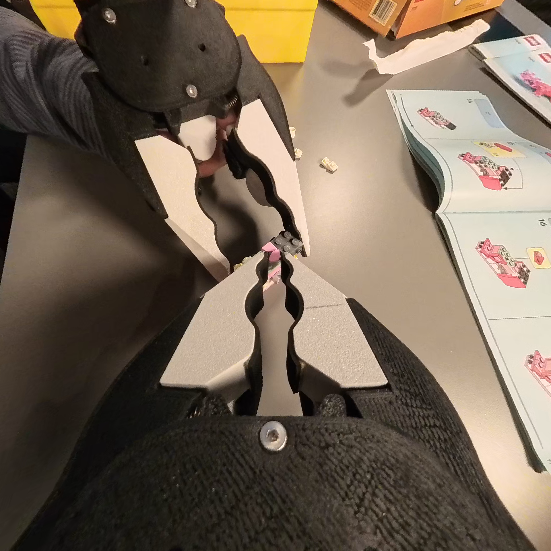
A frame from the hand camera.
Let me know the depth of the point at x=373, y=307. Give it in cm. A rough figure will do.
18
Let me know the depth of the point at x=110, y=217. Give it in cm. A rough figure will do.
20
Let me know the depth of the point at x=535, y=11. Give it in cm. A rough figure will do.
205
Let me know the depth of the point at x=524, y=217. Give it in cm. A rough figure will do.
22
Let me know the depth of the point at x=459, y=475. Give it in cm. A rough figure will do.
5
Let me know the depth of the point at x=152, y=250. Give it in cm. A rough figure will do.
19
